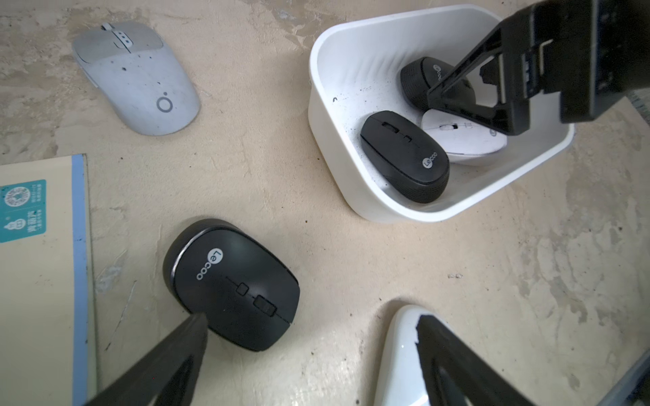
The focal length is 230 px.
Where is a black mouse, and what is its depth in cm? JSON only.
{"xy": [229, 281], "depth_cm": 14.2}
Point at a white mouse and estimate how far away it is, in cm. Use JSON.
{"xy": [127, 61], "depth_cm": 16.1}
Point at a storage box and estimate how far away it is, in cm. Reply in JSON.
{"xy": [362, 52], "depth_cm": 21.2}
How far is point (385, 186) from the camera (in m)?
0.218
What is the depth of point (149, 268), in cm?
16.0
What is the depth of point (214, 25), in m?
0.237
